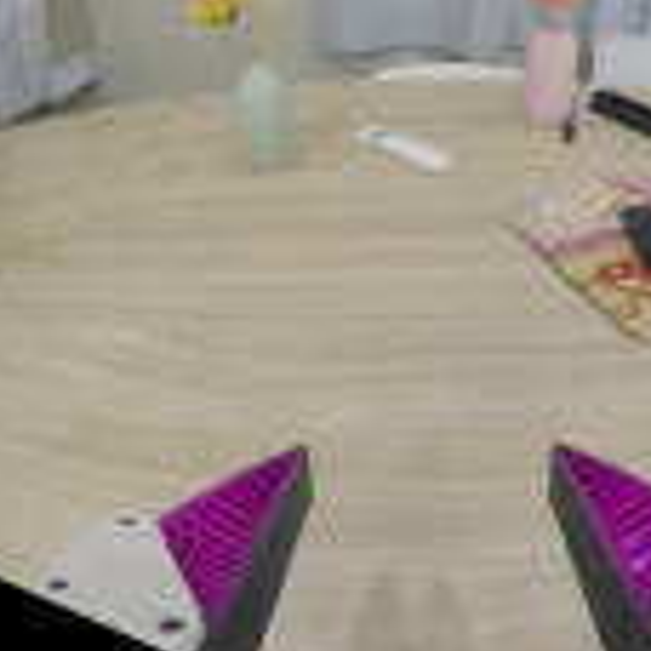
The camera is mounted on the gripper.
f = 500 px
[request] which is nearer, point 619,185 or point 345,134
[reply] Point 619,185.
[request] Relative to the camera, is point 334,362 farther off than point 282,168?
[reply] Nope.
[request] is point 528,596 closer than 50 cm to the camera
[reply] Yep.
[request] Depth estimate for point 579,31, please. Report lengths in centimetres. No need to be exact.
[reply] 95 cm.
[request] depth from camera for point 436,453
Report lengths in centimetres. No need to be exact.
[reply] 31 cm.
